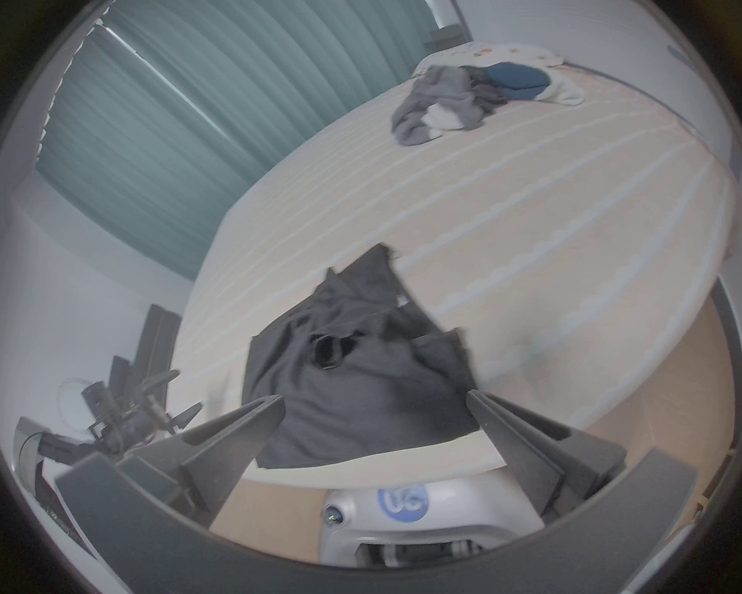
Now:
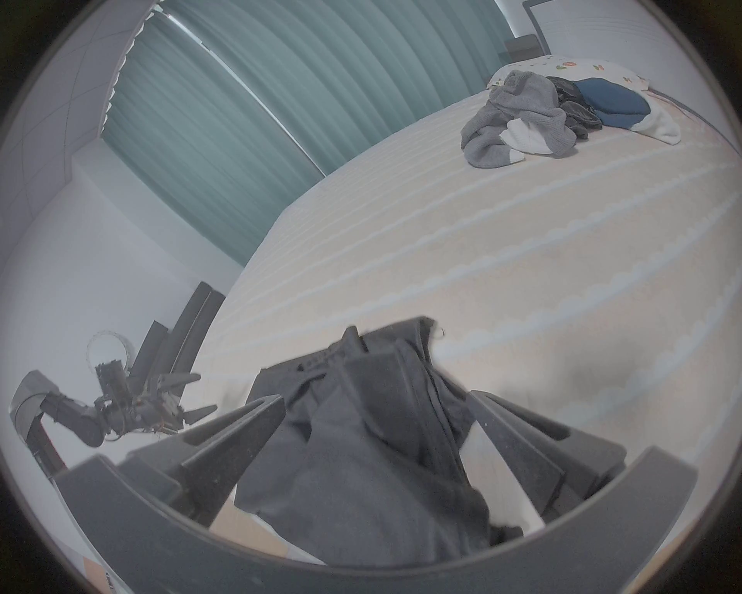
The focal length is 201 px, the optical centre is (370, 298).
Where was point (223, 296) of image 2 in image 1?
[177, 312]
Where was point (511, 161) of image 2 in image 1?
[431, 138]
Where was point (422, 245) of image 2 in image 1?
[372, 205]
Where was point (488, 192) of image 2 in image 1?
[416, 162]
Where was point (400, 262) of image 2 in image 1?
[356, 220]
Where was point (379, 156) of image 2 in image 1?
[319, 147]
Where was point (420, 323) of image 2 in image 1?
[383, 248]
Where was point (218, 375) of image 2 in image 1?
[200, 374]
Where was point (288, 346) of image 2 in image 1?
[273, 310]
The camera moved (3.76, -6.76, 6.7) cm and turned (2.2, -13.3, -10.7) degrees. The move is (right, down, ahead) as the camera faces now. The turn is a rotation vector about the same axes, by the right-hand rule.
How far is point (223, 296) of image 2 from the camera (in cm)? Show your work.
Same point in image 1: (177, 312)
Lens distortion: too large to triangulate
Depth ≈ 200.3 cm
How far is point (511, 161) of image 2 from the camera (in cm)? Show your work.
Same point in image 1: (431, 138)
Lens distortion: too large to triangulate
Depth ≈ 23.9 cm
